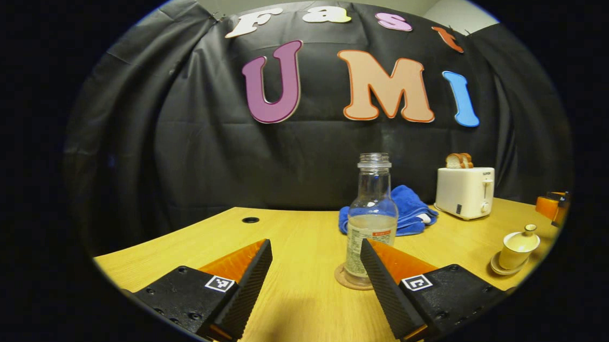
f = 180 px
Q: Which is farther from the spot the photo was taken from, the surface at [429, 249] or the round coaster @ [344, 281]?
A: surface at [429, 249]
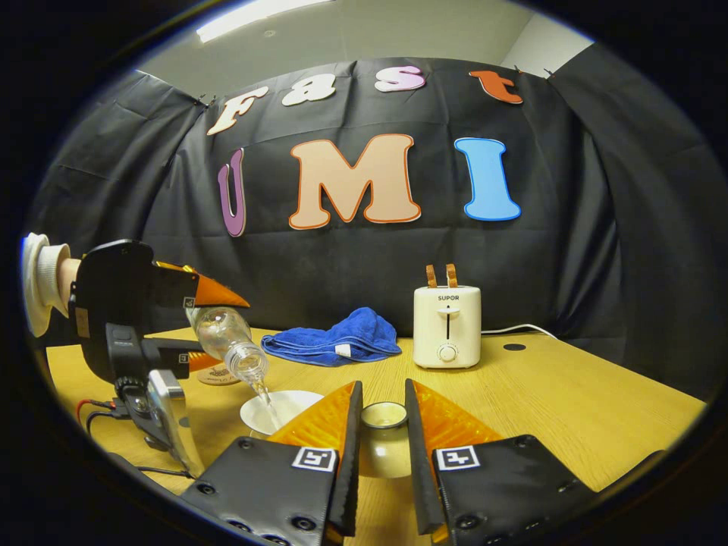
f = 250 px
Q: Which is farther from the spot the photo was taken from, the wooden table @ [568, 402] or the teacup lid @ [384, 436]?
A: wooden table
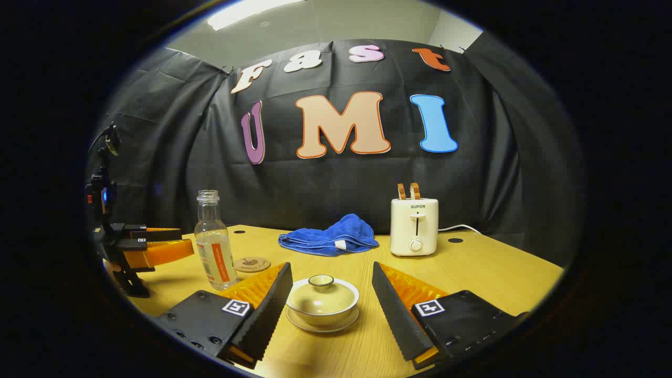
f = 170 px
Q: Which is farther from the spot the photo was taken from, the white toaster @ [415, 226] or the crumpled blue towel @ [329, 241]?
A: crumpled blue towel
